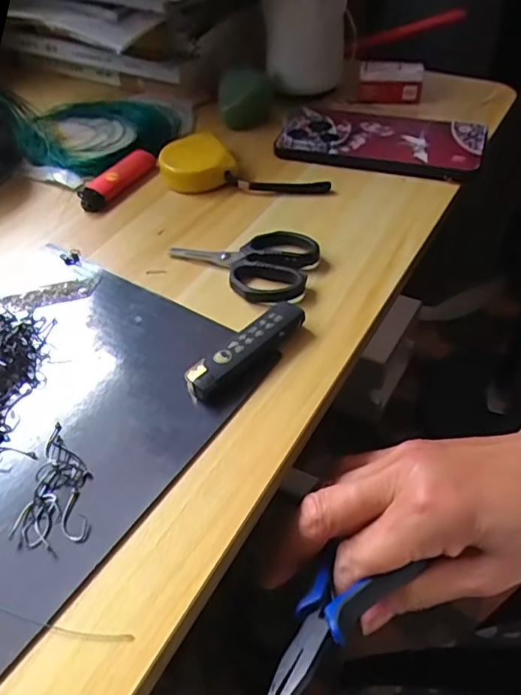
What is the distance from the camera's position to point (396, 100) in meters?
0.52

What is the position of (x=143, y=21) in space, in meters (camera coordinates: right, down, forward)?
(-0.106, -0.296, 0.486)

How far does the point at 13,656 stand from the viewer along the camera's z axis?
203mm

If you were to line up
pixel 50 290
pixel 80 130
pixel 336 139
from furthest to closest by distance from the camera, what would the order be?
pixel 80 130, pixel 336 139, pixel 50 290

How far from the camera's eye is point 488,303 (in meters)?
1.48

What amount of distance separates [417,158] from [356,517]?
299 mm

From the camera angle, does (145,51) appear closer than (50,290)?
No

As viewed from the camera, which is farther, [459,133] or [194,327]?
[459,133]

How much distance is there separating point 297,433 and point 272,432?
0.01 meters

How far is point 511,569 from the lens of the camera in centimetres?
23.3

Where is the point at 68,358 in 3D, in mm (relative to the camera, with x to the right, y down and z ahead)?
(-112, 6, 312)

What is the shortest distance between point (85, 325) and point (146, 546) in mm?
147

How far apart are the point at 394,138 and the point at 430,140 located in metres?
0.03

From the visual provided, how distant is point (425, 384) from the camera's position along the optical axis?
1.30 m

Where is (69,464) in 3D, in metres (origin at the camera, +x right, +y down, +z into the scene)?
(-0.091, 0.056, 0.256)

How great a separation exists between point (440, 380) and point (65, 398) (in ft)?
3.81

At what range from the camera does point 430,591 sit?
243mm

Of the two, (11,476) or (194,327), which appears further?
(194,327)

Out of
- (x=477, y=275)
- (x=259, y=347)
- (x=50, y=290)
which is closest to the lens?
(x=259, y=347)

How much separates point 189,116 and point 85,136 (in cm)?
9.7

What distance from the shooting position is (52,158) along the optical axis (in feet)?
1.51

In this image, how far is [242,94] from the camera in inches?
18.26

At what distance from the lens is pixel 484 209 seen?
1092 mm
